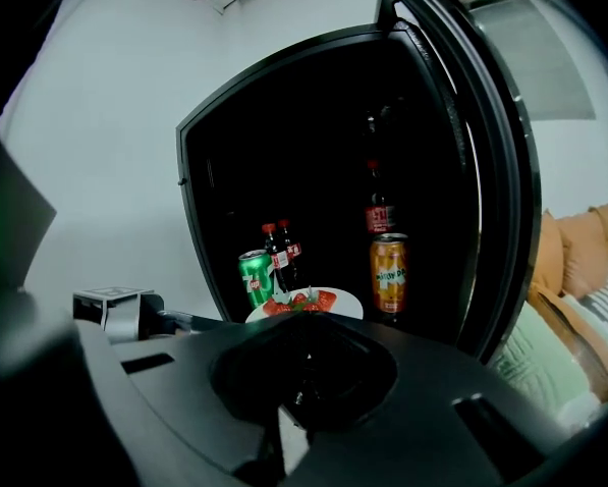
pixel (x=171, y=226) range from camera - 0.435 m
farther of the orange can and pixel (x=269, y=242) - Pixel (x=269, y=242)
